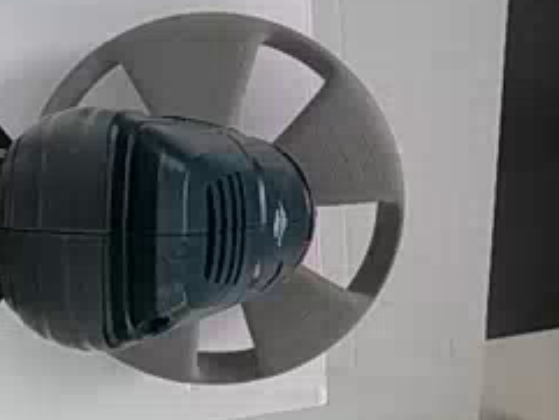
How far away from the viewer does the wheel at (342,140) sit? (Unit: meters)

0.358 m

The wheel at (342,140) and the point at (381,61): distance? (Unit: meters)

0.755 m

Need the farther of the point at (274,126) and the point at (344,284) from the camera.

The point at (344,284)

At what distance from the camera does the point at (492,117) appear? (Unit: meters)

1.146 m

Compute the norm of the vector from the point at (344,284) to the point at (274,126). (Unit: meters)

0.754 m

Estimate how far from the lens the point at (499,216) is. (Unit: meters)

1.264 m

